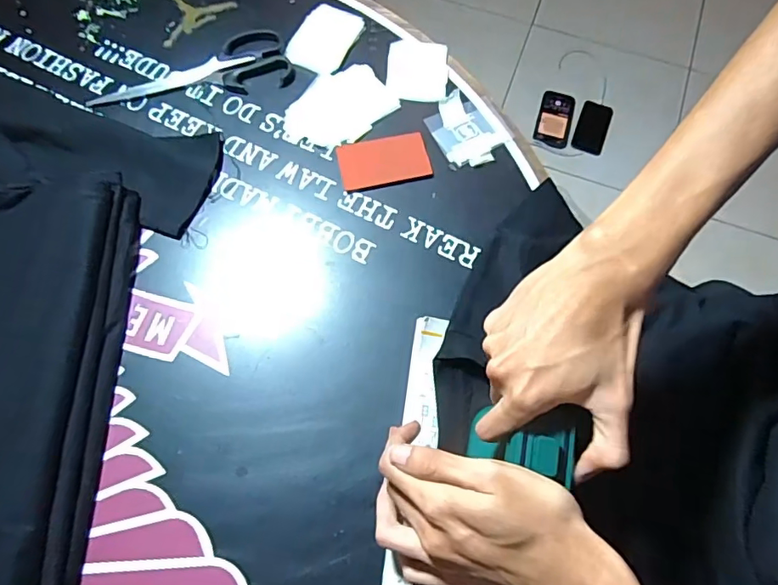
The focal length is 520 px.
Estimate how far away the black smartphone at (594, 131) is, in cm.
118.1
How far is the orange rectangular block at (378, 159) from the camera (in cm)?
49.9
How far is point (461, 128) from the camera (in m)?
0.515
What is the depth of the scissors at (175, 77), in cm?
53.4
